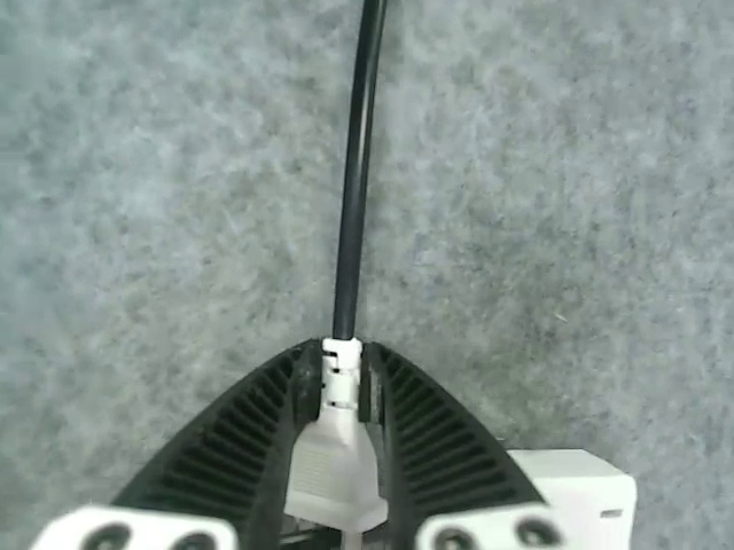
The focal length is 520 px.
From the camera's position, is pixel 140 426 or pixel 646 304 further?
pixel 646 304

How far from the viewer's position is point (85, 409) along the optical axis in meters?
0.113

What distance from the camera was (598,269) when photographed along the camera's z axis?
0.141 metres

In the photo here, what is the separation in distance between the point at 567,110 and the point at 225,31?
0.085 m

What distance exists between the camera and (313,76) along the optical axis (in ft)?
0.383

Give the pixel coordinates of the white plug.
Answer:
(333, 453)

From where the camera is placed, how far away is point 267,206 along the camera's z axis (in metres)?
0.117

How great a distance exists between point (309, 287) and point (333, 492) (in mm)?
47

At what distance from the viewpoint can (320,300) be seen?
0.402 feet

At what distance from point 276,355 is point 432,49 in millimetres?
80

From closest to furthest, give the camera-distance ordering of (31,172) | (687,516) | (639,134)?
(31,172), (639,134), (687,516)

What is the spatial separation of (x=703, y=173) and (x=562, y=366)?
0.222 feet

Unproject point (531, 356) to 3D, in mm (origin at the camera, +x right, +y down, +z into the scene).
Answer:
(45, 24, 139)

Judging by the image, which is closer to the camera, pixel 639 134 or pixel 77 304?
pixel 77 304

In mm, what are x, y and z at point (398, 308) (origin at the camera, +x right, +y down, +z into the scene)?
(9, 10, 128)

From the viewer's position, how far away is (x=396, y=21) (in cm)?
12.0

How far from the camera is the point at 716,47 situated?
14.3 centimetres

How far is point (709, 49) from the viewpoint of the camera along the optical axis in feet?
0.467
